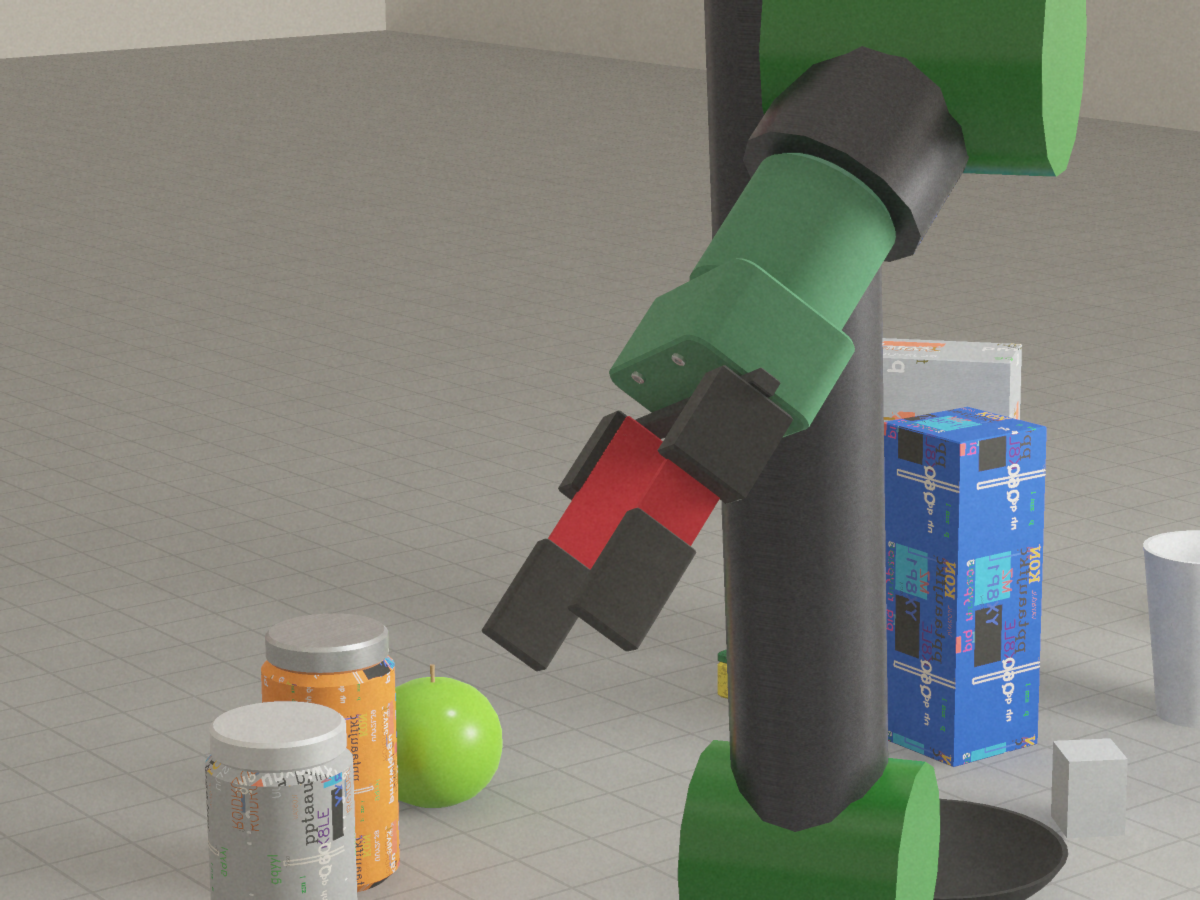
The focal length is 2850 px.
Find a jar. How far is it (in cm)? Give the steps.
Location: (280, 804)
Endpoints: (206, 803), (353, 799)
Apparent size = √((353 − 206)² + (803 − 799)²) = 147 px
Actual size ≈ 7.0 cm
Distance from the camera = focal length × actual size / apparent size = 2850 × 7.0 / 147 = 135.7 cm
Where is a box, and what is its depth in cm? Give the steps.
Location: (963, 582)
Endpoints: (965, 407), (965, 763)
Apparent size = 763 − 407 = 356 px
Actual size ≈ 21.3 cm
Distance from the camera = focal length × actual size / apparent size = 2850 × 21.3 / 356 = 170.5 cm
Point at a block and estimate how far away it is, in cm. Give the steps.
Location: (1089, 788)
Endpoints: (1087, 836), (1090, 739)
Apparent size = √((1090 − 1087)² + (836 − 739)²) = 97 px
Actual size ≈ 5.4 cm
Distance from the camera = focal length × actual size / apparent size = 2850 × 5.4 / 97 = 158.7 cm
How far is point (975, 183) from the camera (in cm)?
401.6
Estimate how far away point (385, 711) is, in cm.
150.1
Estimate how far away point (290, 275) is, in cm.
334.3
